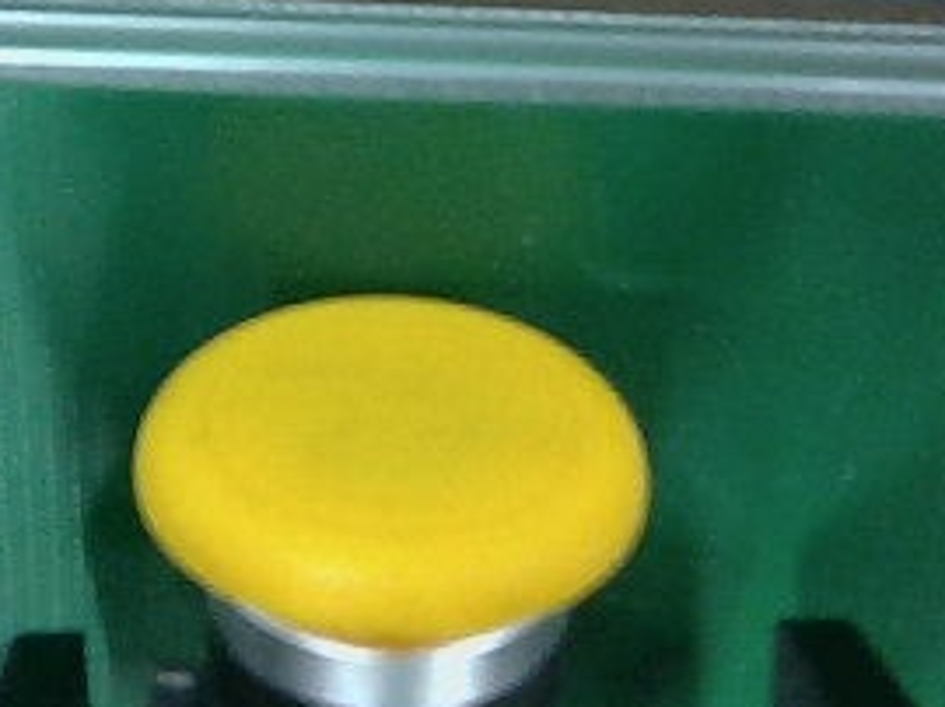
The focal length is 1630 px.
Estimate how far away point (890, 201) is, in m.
0.140
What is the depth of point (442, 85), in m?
0.139
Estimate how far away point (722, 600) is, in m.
0.152
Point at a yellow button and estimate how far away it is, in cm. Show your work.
Location: (372, 467)
Opposite edges: (134, 472), (645, 472)
Span in the image = 645 - 134 = 511 px
Actual span: about 4.0 cm
Distance = focal length * actual span / span in the image = 1630 * 4.0 / 511 = 12.8 cm
